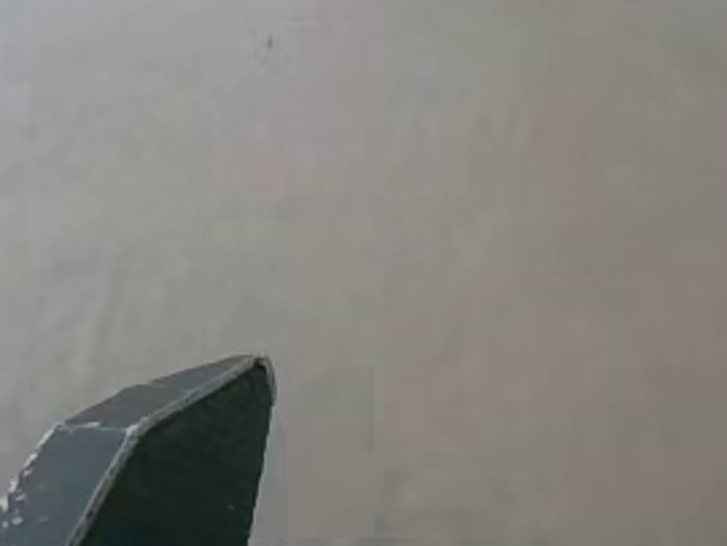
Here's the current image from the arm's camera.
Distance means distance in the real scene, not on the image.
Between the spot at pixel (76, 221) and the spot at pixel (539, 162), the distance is 0.076 metres.
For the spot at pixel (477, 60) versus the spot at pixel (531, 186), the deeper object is the spot at pixel (477, 60).
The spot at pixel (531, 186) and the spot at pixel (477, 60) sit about 0.040 metres from each other.
